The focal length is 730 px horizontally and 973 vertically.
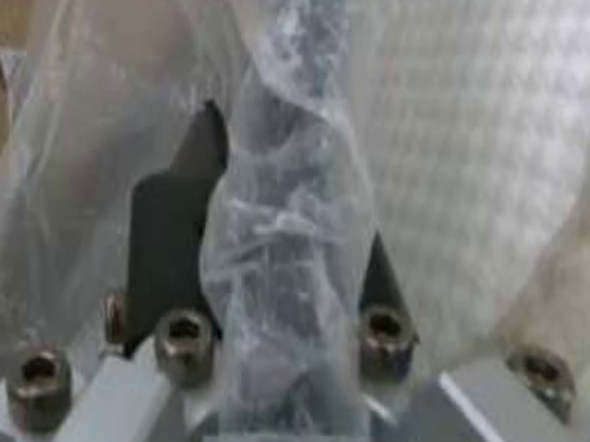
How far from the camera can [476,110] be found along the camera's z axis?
0.146 meters

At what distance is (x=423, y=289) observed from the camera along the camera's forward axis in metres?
0.145

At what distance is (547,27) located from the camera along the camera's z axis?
14.3 centimetres

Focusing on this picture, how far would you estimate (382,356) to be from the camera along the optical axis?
105 millimetres

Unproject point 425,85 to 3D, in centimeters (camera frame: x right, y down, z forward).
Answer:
(2.5, -2.1, 15.1)

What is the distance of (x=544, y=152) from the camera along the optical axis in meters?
0.138

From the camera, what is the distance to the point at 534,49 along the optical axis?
143 millimetres

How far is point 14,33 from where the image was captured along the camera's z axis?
0.396 metres

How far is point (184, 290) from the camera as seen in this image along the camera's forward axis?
0.365ft

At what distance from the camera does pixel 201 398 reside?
98mm
